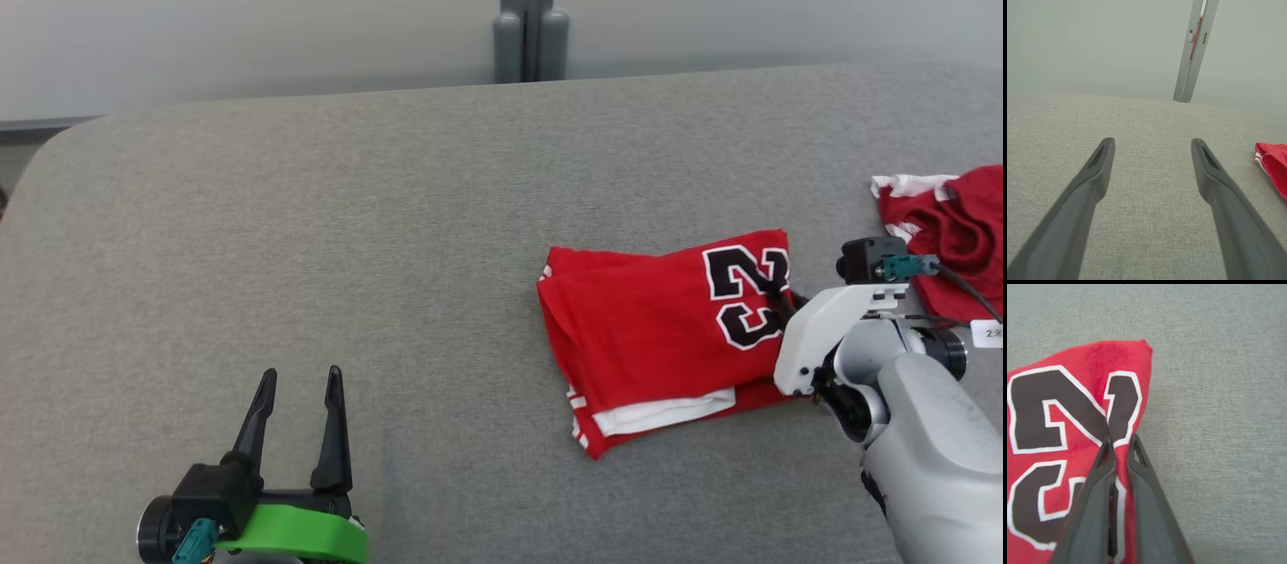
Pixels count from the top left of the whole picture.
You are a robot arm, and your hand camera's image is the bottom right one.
Operator: What depth would a depth sensor at the camera report for the spot at pixel 1070,315?
Robot: 19.6cm
Operator: dist the spot at pixel 1070,315 to the spot at pixel 1230,452?
Robot: 20.2cm
Operator: Compute the depth of the spot at pixel 1023,334 in camera coordinates.
Robot: 18.7cm
